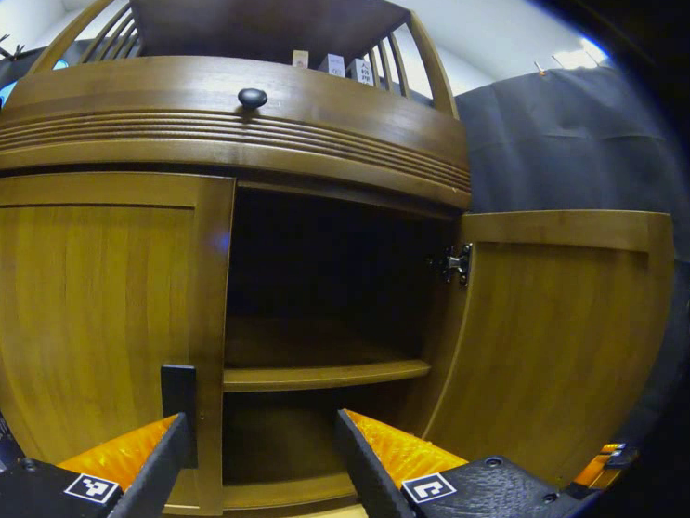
* **point-to-point distance the drawer knob at (x=252, y=97)–the surface at (x=86, y=127):** 145 millimetres
* **the drawer knob at (x=252, y=97) z-depth:** 210 millimetres
* **depth reading for the shelf at (x=324, y=375):** 289 millimetres
* **range to the wooden shoe cabinet at (x=235, y=136):** 217 millimetres
* **farther target (the surface at (x=81, y=431), the surface at (x=418, y=338)):** the surface at (x=418, y=338)
